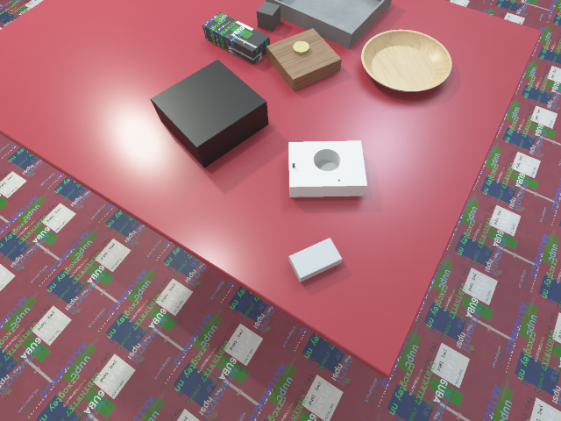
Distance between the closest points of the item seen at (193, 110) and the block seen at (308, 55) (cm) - 9.2 cm
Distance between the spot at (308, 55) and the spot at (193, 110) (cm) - 27.0 cm
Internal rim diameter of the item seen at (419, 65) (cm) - 16.9 cm
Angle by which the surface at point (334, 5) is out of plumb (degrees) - 90 deg
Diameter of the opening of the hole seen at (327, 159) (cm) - 4.5 cm
